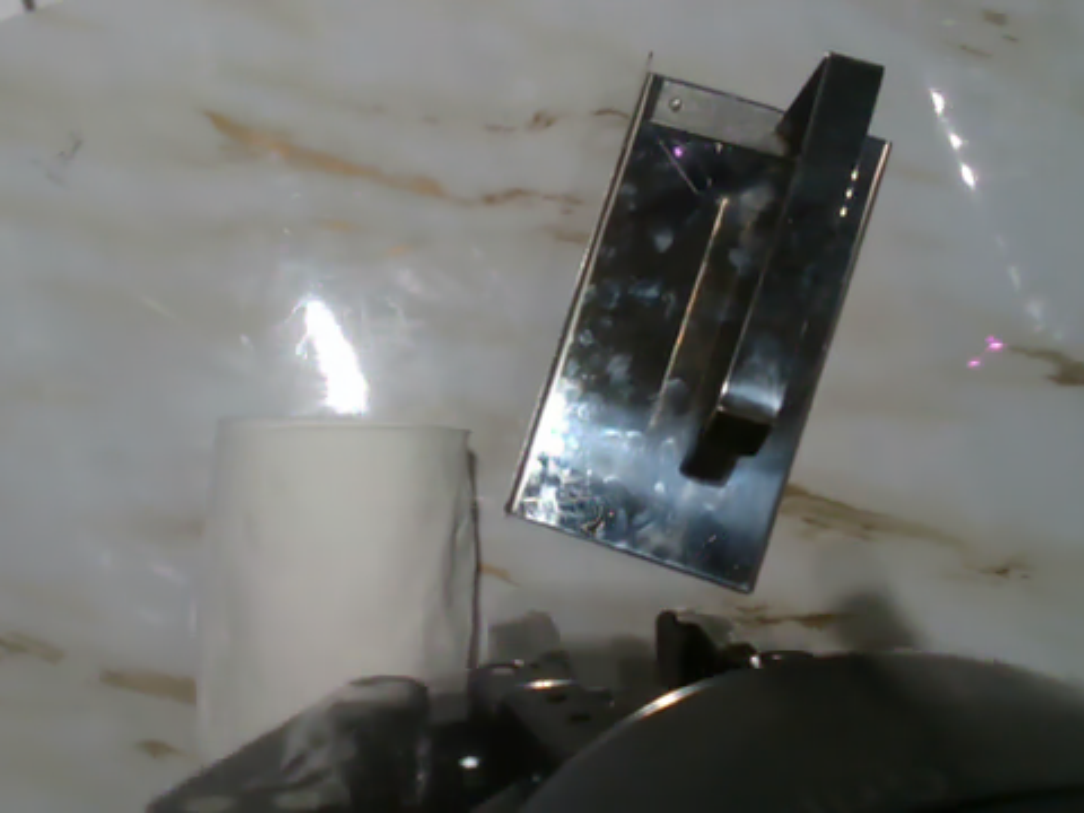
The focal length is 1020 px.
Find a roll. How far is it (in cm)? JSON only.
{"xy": [337, 586], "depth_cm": 30.1}
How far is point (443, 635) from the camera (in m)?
0.318
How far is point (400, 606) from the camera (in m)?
0.305
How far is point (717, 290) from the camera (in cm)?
39.1
